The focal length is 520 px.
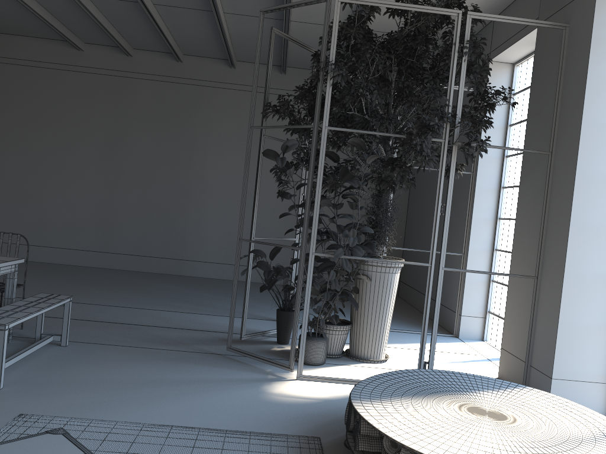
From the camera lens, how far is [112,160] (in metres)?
10.3

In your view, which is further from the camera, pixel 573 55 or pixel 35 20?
pixel 35 20

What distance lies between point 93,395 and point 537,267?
388 cm

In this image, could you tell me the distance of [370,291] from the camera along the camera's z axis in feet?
17.8

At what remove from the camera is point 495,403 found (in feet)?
11.3

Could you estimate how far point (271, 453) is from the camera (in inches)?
126

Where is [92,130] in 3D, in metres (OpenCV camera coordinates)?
(-4.10, -1.88, 10.22)

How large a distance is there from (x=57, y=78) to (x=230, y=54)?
11.4 ft

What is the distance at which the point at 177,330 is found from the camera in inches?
237

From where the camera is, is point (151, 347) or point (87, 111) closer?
point (151, 347)

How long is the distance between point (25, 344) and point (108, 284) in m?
3.76

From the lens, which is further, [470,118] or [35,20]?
[35,20]

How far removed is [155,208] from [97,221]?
3.79 ft

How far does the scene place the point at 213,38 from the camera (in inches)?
357

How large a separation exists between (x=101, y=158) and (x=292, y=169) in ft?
22.3

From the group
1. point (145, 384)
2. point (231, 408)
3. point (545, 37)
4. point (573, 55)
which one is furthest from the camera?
point (545, 37)

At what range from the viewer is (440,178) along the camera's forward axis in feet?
15.4

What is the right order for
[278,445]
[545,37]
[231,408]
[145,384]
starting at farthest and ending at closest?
[545,37], [145,384], [231,408], [278,445]

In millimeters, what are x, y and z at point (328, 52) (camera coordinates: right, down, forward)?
(440, -3059, 9182)

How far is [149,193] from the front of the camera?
10319mm

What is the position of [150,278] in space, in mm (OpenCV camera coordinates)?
(-2809, 944, 9673)

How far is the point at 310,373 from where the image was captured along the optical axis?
4.89 metres

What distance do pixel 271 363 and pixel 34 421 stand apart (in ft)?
6.76
